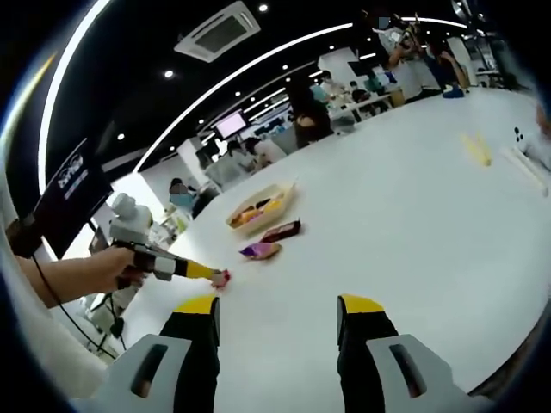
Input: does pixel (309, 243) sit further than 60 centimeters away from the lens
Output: No.
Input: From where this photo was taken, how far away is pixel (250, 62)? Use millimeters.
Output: 2809 millimeters.
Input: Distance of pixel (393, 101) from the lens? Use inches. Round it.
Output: 105 inches.
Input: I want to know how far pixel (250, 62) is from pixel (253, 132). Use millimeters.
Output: 2168 millimeters.
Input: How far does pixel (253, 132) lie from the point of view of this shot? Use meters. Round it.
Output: 4.79 meters.
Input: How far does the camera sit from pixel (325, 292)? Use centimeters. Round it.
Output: 18 centimeters.
